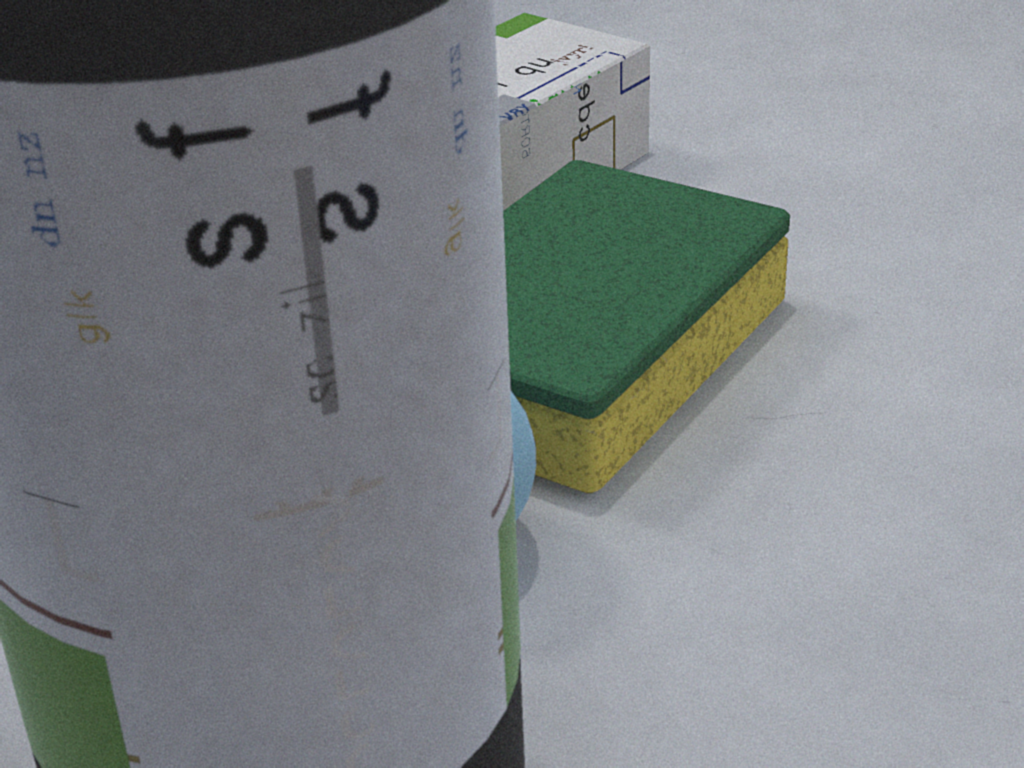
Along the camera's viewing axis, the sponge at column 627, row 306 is 36 cm out.
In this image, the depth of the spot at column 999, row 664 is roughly 30 cm.
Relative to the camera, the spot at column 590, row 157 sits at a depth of 47 cm.
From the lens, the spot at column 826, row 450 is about 36 cm away.
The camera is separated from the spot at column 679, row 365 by 37 cm.
